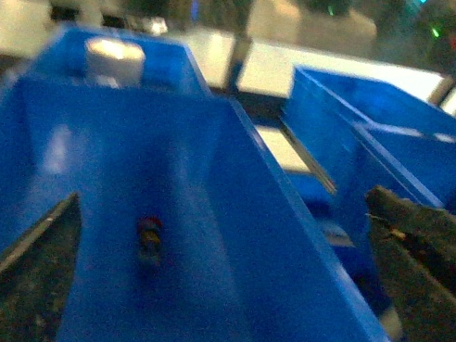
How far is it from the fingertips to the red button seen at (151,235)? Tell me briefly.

Looks like 41.7 centimetres.

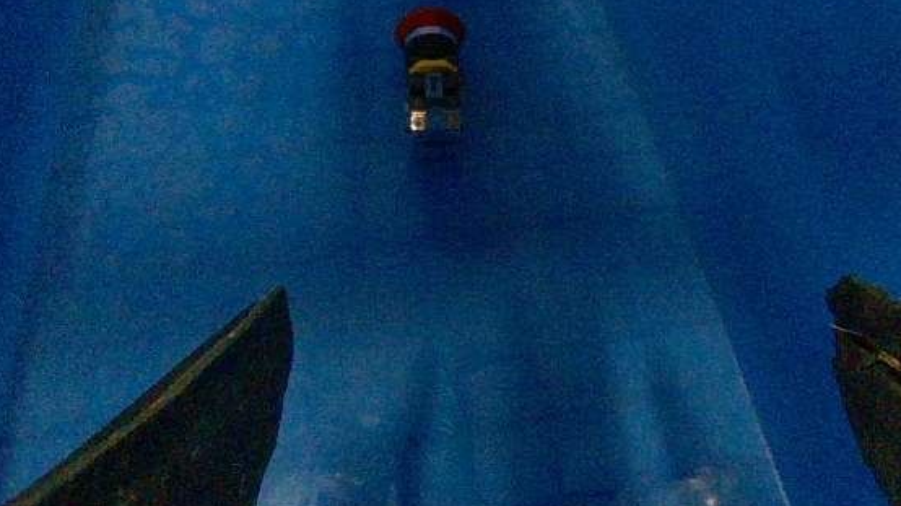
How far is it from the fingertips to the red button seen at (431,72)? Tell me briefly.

Looks like 24.5 centimetres.

